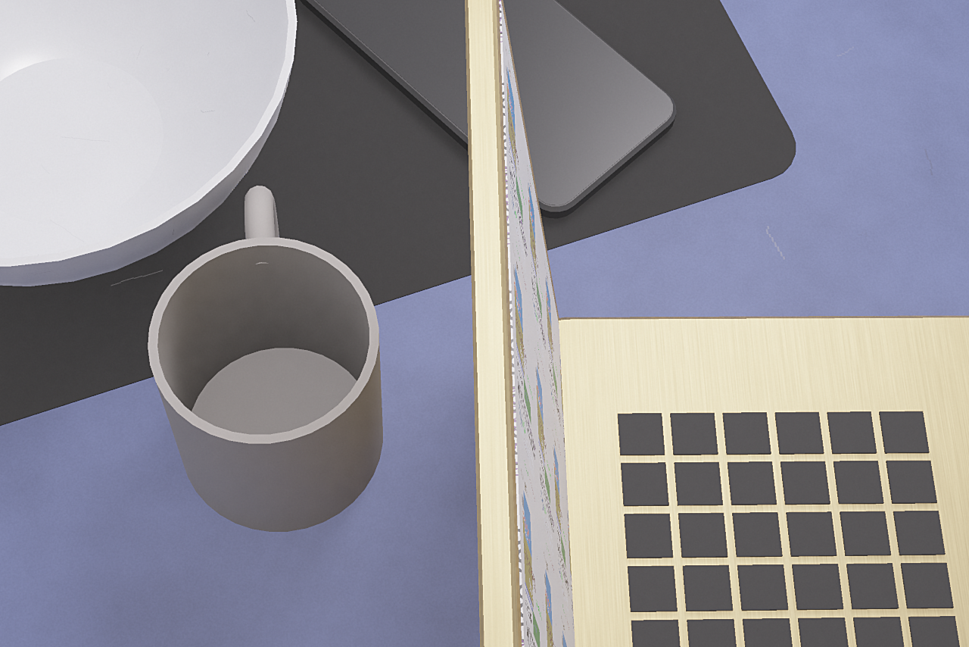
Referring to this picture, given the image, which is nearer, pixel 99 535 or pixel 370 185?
pixel 99 535

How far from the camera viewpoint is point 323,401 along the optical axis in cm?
59.6

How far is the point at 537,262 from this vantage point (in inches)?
19.42

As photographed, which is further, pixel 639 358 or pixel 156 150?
pixel 156 150

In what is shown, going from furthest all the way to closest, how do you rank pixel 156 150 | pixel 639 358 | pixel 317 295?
1. pixel 156 150
2. pixel 639 358
3. pixel 317 295

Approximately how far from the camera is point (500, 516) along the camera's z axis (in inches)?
13.88

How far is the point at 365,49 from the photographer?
662 millimetres

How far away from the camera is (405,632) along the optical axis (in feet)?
1.848

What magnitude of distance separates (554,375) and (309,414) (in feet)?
0.334

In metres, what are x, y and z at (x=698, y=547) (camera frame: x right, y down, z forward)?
(0.074, 0.077, 0.567)

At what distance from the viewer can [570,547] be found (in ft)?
1.859

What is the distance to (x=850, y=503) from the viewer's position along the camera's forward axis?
0.577 m

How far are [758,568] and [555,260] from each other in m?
0.143

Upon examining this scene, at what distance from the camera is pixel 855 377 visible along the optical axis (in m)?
0.600

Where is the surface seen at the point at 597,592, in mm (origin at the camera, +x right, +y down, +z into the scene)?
(39, 91, 560)

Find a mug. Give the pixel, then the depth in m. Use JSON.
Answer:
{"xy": [270, 373], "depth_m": 0.600}

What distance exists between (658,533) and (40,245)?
25.3 centimetres

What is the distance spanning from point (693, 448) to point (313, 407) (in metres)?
0.137
